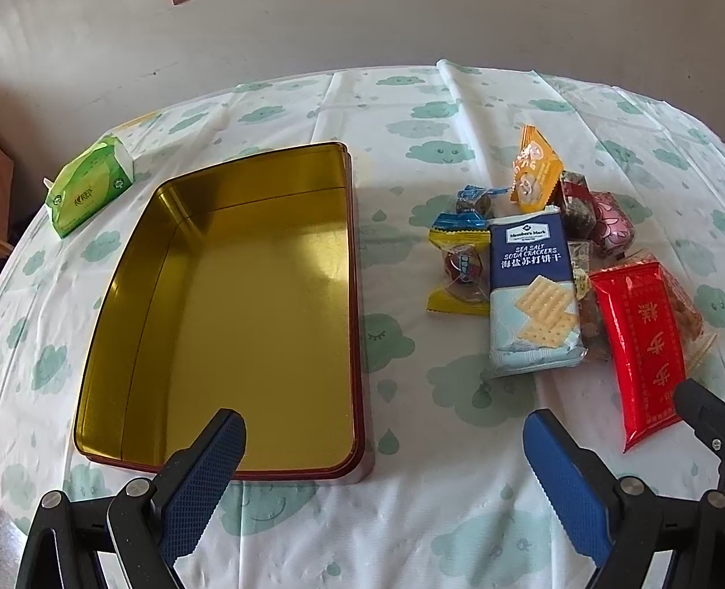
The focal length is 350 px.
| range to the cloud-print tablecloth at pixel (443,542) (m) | 0.142 |
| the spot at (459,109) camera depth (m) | 0.357 |
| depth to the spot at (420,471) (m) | 0.166 |
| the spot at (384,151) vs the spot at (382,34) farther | spot at (382,34) |
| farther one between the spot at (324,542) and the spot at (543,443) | spot at (324,542) |
